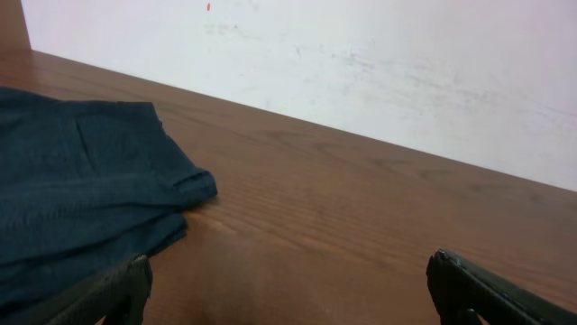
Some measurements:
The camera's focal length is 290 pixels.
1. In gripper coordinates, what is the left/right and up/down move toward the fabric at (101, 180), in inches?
6.9 in to the left, 2.4 in down.
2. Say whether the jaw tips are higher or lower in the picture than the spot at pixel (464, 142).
Lower.
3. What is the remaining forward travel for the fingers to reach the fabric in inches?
~6.5 in.
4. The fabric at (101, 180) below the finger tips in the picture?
No.
